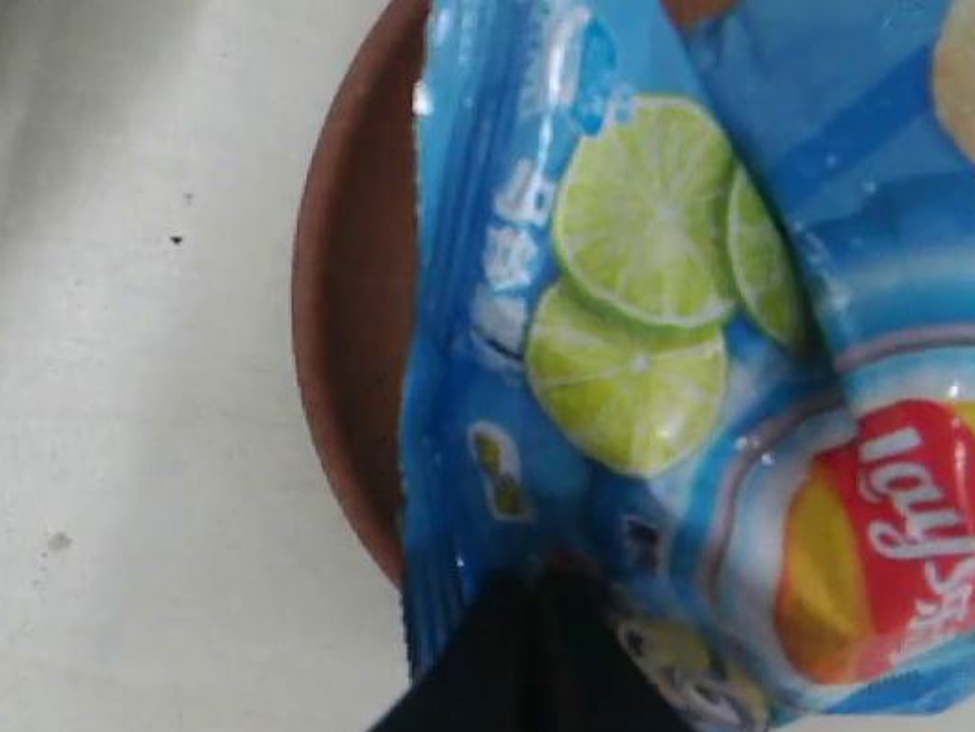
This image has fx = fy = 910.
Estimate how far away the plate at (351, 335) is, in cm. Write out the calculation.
True span ≈ 7.4 cm
Edge pixels: (343, 513), (364, 39)
Apparent span = sqrt((364 - 343)^2 + (513 - 39)^2) = 474 px
Distance from the camera = focal length * true span / apparent span = 910 * 7.4 / 474 = 14.2 cm
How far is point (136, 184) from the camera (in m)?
0.144
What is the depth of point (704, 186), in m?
0.099
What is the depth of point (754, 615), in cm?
9.8
